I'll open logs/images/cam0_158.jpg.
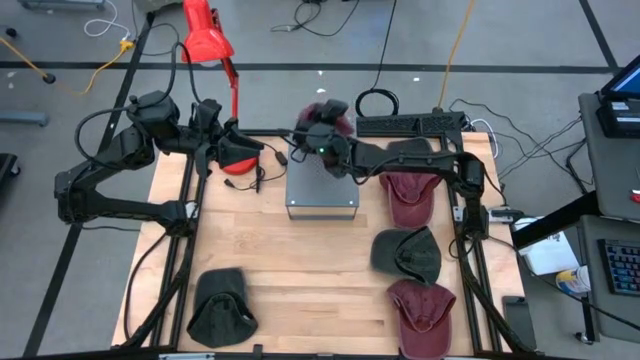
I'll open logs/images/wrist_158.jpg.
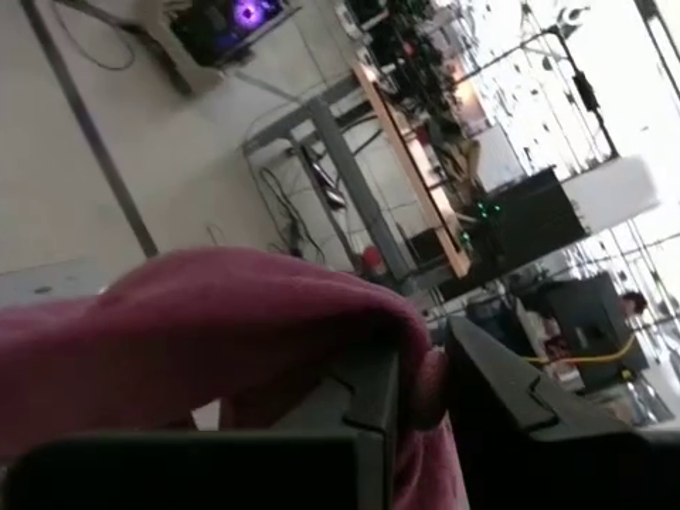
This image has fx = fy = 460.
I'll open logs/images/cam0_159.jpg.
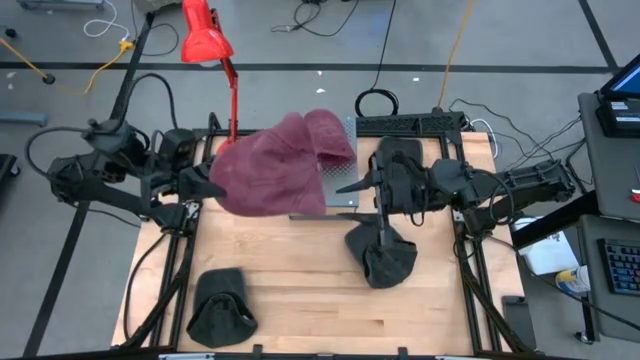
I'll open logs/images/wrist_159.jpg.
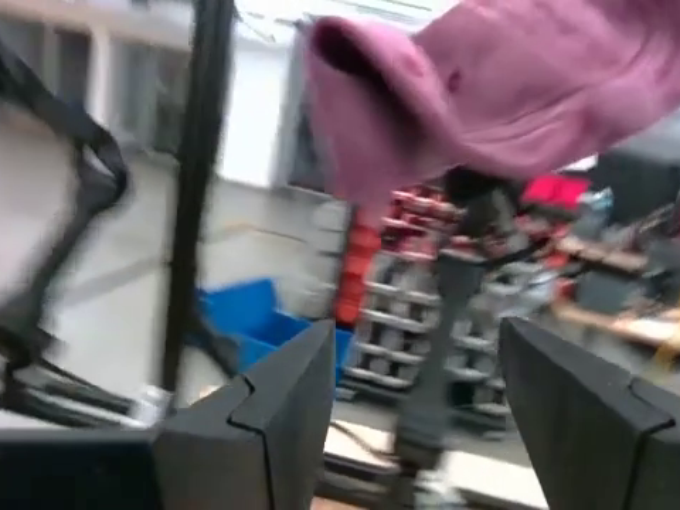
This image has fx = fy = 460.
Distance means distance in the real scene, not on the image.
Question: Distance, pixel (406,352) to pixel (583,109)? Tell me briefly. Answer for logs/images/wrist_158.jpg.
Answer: Roughly 9.6 feet in a straight line.

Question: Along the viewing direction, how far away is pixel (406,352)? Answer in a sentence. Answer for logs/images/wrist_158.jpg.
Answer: Its depth is about 0.3 feet.

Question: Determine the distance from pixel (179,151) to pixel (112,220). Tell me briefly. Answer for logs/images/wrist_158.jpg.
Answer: Around 2.1 feet, point to point.

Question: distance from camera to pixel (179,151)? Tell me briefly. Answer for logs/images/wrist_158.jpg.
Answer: Looks like 6.8 feet.

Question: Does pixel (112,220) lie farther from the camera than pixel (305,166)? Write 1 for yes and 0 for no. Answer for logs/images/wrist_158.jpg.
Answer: 0

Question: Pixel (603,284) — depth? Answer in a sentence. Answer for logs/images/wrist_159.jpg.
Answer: That's 7.8 feet.

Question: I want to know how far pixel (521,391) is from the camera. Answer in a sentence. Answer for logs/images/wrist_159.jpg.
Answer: Its depth is about 0.3 feet.

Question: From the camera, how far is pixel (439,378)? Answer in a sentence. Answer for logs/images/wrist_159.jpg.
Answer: I'd estimate 2.1 feet.

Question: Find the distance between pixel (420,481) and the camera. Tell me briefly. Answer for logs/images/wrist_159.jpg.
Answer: About 2.2 feet.

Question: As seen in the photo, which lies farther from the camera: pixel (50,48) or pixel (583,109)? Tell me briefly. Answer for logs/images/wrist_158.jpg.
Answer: Farther: pixel (583,109)

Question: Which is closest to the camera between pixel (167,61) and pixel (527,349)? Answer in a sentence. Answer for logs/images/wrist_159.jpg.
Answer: Pixel (527,349) sits closer.

